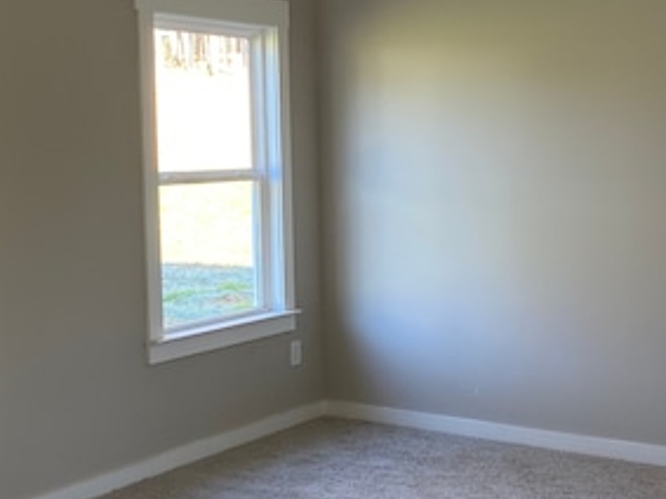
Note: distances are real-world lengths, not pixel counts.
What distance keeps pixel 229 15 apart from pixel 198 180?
0.74 meters

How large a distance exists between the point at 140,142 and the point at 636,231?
209cm

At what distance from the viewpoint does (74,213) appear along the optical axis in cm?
411

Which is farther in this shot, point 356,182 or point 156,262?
point 356,182

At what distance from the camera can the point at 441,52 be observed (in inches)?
192

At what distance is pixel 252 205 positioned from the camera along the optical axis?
505 cm

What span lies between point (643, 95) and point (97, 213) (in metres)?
2.27

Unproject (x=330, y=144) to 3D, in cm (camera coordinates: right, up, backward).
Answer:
(-1, 52, -528)

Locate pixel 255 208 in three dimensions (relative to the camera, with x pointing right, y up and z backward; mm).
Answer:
(-369, 198, -5060)

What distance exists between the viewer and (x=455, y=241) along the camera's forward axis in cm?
492

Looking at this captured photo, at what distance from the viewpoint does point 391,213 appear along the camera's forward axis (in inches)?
201

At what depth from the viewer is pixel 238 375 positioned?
4913 millimetres

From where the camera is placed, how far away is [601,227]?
14.8 ft

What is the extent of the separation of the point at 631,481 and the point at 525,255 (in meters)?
1.06

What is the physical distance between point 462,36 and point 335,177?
38.4 inches

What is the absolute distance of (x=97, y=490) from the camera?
167 inches

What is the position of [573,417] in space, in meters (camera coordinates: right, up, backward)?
(1.05, -0.73, -4.68)

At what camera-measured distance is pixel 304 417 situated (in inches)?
209

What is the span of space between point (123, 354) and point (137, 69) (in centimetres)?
116

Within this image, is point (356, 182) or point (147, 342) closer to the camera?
point (147, 342)

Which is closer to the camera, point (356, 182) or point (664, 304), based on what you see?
point (664, 304)
